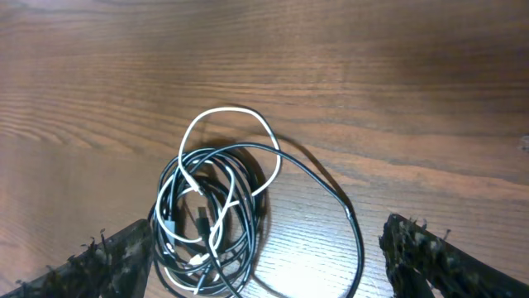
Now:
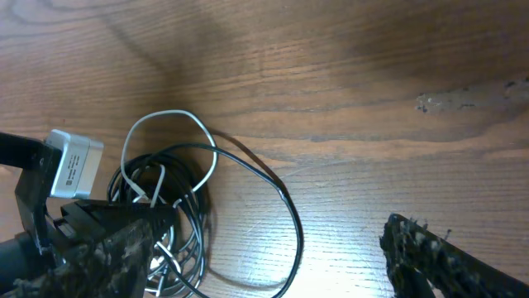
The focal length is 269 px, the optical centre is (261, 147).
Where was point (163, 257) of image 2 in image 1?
[208, 255]
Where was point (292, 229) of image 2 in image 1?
[352, 251]
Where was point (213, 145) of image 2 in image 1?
[278, 149]
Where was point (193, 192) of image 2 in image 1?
[251, 195]
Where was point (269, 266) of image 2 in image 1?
[320, 285]
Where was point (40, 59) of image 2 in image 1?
[109, 36]
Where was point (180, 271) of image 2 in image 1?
[222, 272]
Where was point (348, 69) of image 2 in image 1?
[443, 95]
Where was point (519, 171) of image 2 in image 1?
out of view
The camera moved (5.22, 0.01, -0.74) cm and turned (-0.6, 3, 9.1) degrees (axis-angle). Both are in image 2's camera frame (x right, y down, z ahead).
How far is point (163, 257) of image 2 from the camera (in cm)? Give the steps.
Match in image 1: (208, 255)
Lens distortion: small
Corrected for the turn = (208, 255) rotated by (0.6, -3, -9.1) degrees = (211, 261)
Disparity in x = 211 - 163 = 48 px
Pixels from centre = 211 - 261 = -50 px
Depth = (focal length * move right - pixels from centre * move ahead) / disparity = (269 * 5.22 - (-50) * (-0.74)) / 48 = (1404.18 - 37) / 48 = 1367.18 / 48 = 28.5 cm
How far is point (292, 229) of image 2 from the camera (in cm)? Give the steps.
Match in image 1: (352, 251)
Lens distortion: small
Corrected for the turn = (352, 251) rotated by (0.6, -3, -9.1) degrees = (351, 232)
Disparity in x = 351 - 292 = 59 px
Pixels from centre = 351 - 261 = 90 px
Depth = (focal length * move right - pixels from centre * move ahead) / disparity = (269 * 5.22 - 90 * (-0.74)) / 59 = (1404.18 - (-66.6)) / 59 = 1470.78 / 59 = 24.9 cm
